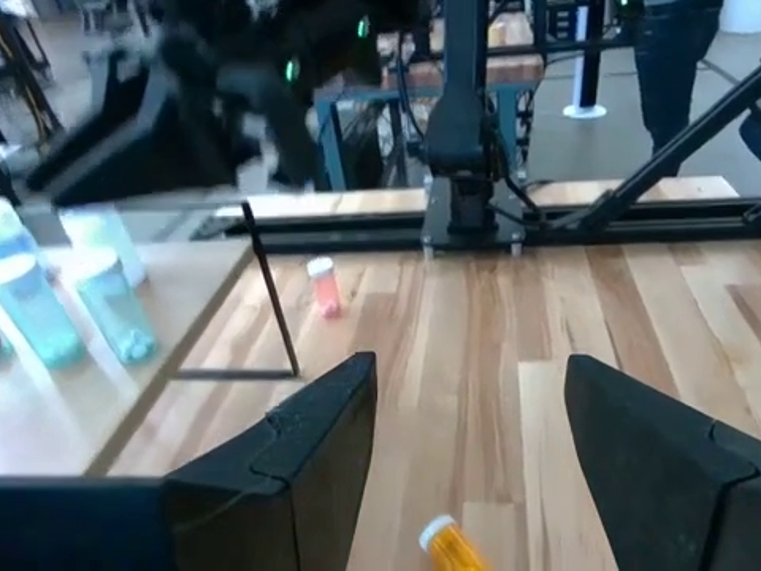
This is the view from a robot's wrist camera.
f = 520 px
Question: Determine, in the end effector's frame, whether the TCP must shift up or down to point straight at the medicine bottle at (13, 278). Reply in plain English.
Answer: In the gripper's frame, the vertical direction toward the medicine bottle at (13, 278) is down.

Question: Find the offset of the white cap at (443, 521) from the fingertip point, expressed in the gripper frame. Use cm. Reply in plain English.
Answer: Reaching the white cap at (443, 521) means the fingers travel 0.5 centimeters left, 19.3 centimeters down and 15.9 centimeters forward.

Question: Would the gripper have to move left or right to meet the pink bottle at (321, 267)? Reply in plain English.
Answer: To reach the pink bottle at (321, 267), the hand has to go left.

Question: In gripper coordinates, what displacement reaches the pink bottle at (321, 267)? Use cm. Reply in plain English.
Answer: The TCP reaches the pink bottle at (321, 267) after a tool-frame translation of 12.9 centimeters left, 10.4 centimeters down and 40.9 centimeters forward.

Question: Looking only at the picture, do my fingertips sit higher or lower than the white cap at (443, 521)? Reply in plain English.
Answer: The fingertips are higher in the picture.

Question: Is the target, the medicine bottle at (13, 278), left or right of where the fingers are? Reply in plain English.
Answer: Aligning the TCP with the medicine bottle at (13, 278) requires a shift to the left.

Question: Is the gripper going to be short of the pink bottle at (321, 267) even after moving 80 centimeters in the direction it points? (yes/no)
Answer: No.

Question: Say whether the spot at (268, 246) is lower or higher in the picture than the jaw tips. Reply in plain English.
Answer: In the picture, the spot at (268, 246) appears higher than the jaw tips.

